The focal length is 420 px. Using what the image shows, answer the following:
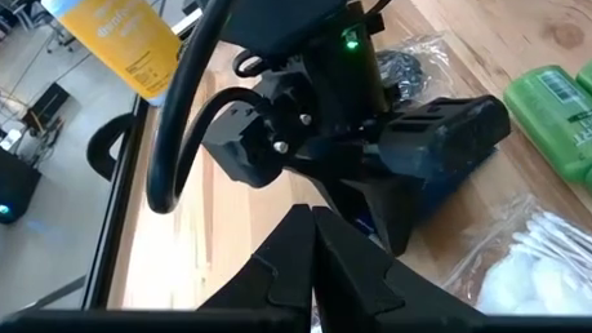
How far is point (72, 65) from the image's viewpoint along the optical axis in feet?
16.286

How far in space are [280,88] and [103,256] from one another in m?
0.343

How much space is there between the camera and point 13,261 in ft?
9.235

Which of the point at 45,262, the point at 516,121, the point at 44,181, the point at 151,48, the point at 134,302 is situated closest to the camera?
the point at 516,121

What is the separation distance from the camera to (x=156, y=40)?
58.9 cm

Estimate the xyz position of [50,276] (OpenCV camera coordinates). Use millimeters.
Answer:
(-1444, 649, 2379)

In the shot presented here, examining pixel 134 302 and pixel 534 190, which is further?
pixel 134 302

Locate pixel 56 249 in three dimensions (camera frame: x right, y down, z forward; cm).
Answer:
(-152.4, 52.8, 256.7)

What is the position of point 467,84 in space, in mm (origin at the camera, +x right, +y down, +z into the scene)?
(134, -64, 334)

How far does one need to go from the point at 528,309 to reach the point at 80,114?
4360 mm

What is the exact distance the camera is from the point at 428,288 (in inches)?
2.61

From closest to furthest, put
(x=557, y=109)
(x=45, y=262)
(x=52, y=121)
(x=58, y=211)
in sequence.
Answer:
(x=557, y=109) → (x=45, y=262) → (x=58, y=211) → (x=52, y=121)

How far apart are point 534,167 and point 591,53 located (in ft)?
0.318

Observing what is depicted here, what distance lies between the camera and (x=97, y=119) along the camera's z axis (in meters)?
3.601

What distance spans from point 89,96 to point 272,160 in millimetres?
4466

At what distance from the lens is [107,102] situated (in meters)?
3.708

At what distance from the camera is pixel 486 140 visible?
0.188m

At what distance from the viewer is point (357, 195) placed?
0.288m

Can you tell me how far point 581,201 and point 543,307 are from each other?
75mm

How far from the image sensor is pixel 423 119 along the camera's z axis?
20.2cm

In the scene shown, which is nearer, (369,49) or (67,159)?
(369,49)

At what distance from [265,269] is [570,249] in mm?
207
